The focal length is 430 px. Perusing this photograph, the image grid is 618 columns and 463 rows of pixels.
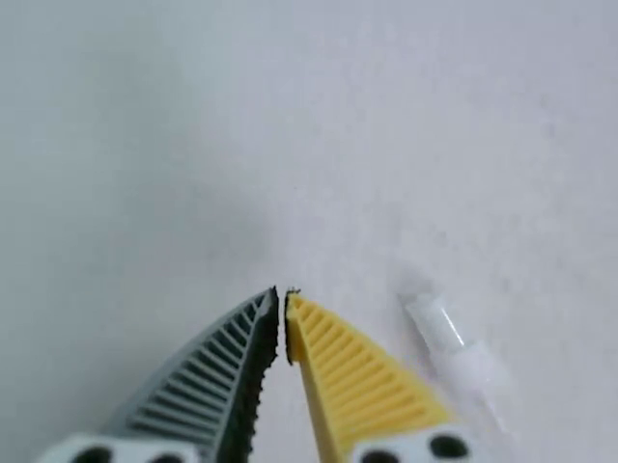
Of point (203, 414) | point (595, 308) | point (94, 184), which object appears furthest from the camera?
point (94, 184)

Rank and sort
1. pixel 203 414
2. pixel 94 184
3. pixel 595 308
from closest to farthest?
pixel 203 414 → pixel 595 308 → pixel 94 184

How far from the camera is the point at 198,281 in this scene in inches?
8.26

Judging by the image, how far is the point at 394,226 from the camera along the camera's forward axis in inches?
7.91

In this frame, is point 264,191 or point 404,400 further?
point 264,191

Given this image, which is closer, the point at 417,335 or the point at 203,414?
the point at 203,414

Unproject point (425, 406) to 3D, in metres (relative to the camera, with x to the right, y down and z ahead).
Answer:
(0.023, 0.035, 0.088)

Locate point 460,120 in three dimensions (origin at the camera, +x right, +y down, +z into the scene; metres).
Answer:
(0.071, -0.053, 0.205)

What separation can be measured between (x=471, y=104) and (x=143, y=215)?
0.169 m

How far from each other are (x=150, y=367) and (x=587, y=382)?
19.0 centimetres

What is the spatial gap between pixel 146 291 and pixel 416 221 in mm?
133

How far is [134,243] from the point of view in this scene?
0.218m

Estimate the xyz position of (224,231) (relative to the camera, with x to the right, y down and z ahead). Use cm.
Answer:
(-4.2, -0.1, 21.3)

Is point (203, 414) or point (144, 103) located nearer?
point (203, 414)

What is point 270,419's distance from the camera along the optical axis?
0.193m

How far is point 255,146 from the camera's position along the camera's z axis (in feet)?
0.718

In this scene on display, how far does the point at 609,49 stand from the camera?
20.0 centimetres

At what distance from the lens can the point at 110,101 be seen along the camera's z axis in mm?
236

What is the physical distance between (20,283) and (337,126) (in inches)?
7.03

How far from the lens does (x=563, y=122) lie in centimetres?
19.8

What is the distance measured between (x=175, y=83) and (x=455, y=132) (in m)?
0.146

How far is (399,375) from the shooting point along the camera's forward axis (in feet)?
0.316

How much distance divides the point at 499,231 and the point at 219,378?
0.147 metres
